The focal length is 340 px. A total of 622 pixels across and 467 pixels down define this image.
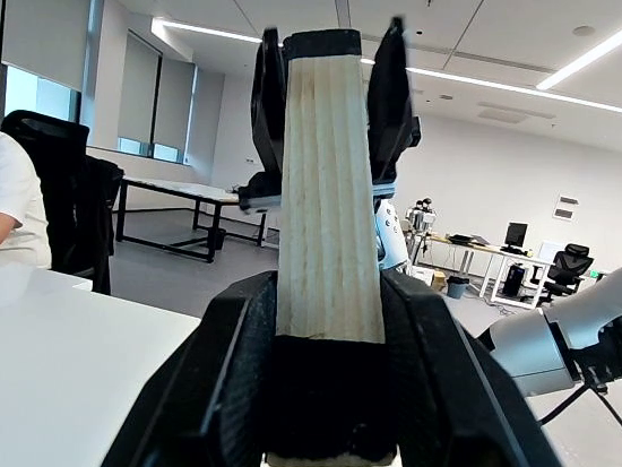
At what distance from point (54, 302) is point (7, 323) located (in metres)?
0.106

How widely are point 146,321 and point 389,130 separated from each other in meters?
0.668

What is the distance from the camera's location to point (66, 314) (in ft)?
2.074

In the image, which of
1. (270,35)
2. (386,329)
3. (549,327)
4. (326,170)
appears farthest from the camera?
(549,327)

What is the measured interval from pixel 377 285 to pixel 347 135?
53 mm

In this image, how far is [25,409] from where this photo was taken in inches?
15.55

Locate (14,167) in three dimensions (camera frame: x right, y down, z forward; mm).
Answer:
(-866, -189, 1041)

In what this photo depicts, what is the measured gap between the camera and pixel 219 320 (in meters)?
0.065

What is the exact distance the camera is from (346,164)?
109mm

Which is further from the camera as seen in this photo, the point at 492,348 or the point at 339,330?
the point at 492,348

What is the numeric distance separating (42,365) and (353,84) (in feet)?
1.908

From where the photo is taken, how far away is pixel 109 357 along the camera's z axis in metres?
0.530

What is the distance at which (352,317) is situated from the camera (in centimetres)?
8.6

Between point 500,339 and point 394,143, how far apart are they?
27.3 cm

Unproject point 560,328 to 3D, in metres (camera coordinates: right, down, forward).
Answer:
(0.227, 0.087, 0.302)

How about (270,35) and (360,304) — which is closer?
(360,304)

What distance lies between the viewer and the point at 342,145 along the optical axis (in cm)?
11.3

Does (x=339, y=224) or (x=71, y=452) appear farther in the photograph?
(x=71, y=452)

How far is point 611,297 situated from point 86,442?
54.2 centimetres

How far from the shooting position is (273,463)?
74mm

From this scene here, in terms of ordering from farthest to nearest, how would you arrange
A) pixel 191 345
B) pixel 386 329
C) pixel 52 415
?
pixel 52 415
pixel 386 329
pixel 191 345

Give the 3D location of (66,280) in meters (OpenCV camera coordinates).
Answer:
(-0.547, 0.108, 0.778)

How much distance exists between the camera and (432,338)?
60 millimetres
